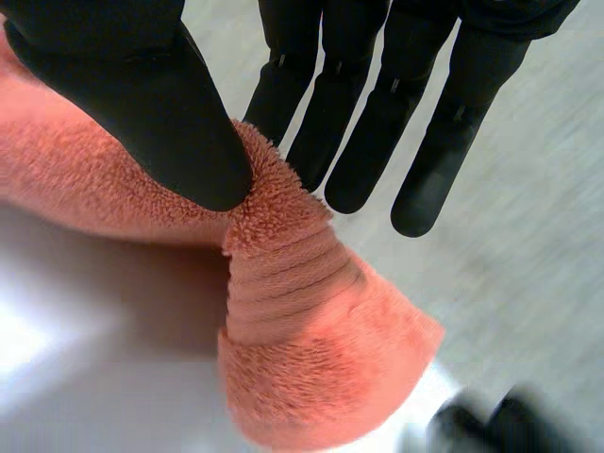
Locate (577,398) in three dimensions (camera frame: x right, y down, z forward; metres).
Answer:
(0.400, 0.252, 0.529)

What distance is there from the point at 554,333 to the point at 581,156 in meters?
0.251

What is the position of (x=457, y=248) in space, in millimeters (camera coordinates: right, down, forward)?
(236, 38, 552)

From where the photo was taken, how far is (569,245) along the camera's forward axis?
0.506 metres

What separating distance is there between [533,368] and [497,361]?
48 mm

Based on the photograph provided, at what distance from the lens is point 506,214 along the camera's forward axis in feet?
1.729

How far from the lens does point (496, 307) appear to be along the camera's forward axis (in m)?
0.547

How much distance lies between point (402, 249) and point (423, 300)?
85 mm

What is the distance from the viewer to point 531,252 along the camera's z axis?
523 millimetres

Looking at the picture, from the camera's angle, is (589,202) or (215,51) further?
(215,51)

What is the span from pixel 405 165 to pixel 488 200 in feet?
0.418

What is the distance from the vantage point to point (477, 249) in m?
0.544

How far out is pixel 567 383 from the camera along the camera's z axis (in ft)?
1.740

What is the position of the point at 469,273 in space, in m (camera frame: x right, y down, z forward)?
(0.254, 0.074, 0.551)

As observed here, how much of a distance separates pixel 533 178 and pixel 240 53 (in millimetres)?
505

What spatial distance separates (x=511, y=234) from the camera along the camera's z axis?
0.528m

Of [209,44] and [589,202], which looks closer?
[589,202]

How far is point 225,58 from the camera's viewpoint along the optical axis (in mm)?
657

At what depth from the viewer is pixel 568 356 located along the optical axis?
0.525 metres

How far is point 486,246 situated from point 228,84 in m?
0.502
